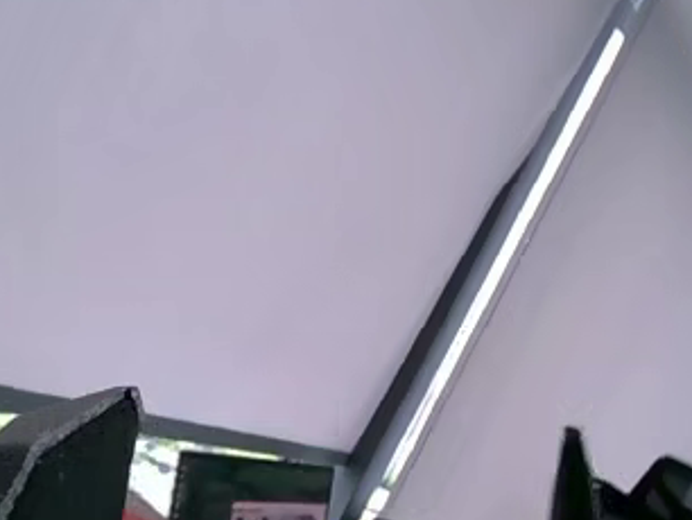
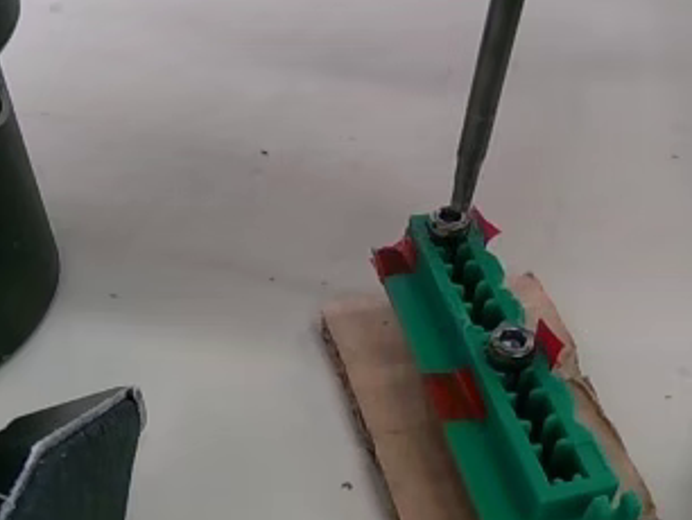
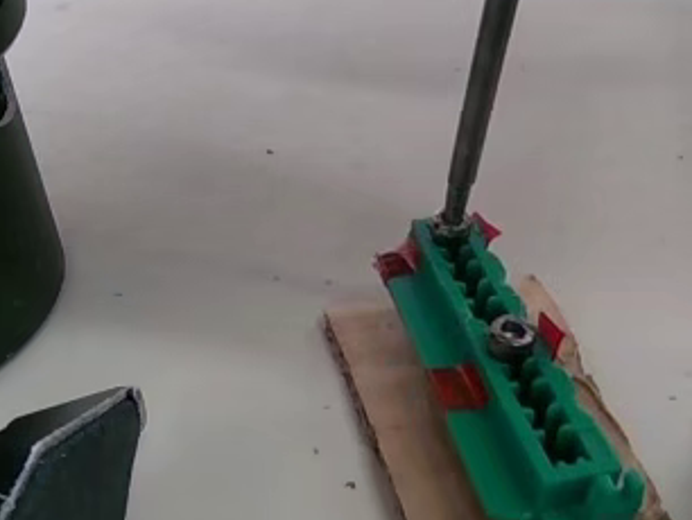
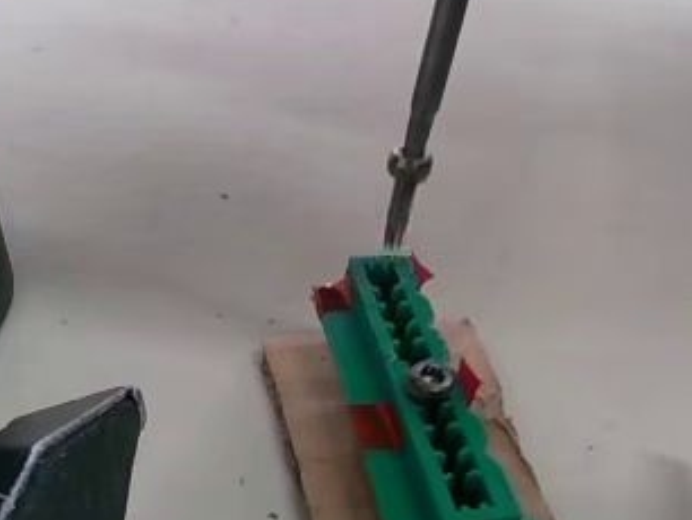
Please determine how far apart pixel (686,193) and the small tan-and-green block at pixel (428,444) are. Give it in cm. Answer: roughly 9 centimeters
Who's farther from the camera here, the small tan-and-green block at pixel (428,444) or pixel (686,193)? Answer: pixel (686,193)
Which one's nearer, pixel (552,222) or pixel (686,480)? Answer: pixel (686,480)
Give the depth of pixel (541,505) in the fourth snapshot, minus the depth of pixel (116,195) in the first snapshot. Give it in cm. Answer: -82 centimeters
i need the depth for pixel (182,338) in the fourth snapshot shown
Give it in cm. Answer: roughly 13 centimeters
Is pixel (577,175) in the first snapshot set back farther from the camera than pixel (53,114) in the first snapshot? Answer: yes
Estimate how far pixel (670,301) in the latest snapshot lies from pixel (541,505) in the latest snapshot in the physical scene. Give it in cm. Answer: roughly 5 centimeters
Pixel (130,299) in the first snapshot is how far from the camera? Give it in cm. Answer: roughly 96 centimeters
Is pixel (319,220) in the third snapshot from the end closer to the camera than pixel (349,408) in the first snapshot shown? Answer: yes
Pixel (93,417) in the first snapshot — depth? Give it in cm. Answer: roughly 9 centimeters
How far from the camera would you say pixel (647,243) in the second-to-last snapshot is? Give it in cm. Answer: roughly 13 centimeters
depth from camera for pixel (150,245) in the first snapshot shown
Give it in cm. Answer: roughly 97 centimeters
